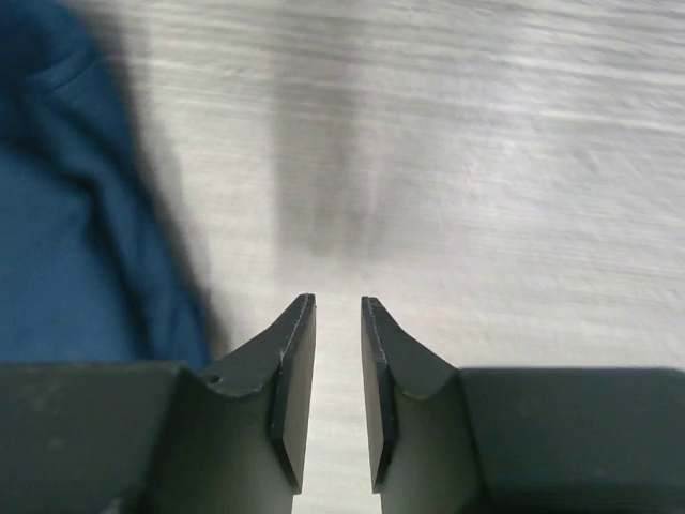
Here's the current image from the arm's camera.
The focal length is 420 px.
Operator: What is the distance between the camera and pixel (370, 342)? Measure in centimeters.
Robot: 11.0 cm
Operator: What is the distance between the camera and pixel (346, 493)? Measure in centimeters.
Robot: 25.0 cm
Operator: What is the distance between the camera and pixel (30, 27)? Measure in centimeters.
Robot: 12.1 cm
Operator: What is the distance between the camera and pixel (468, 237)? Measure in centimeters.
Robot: 16.1 cm
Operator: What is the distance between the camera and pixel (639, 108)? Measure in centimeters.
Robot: 13.5 cm
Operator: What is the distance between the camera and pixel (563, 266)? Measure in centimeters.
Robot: 16.6 cm
